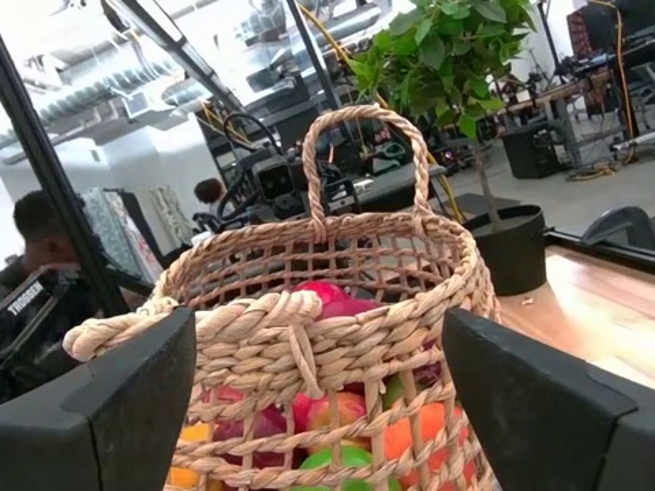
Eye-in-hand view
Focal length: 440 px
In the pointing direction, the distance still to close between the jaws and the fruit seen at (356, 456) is 73 millimeters.
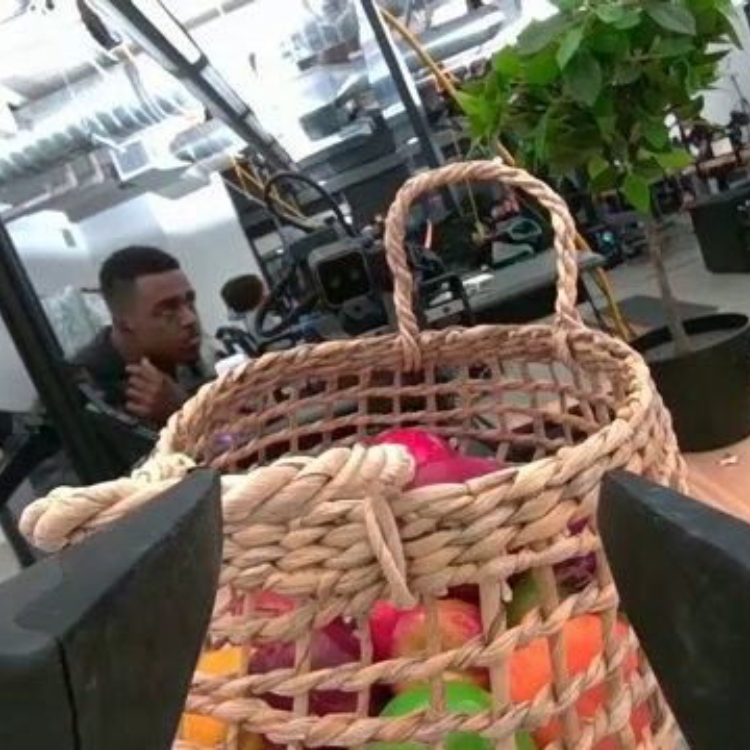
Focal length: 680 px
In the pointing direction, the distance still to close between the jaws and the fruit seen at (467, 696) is 72 millimeters.
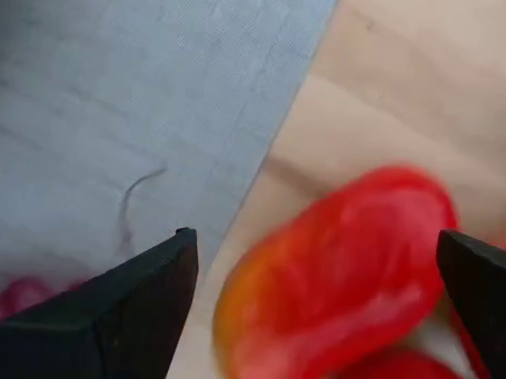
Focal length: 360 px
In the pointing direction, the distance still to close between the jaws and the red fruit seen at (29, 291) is 31 millimeters.
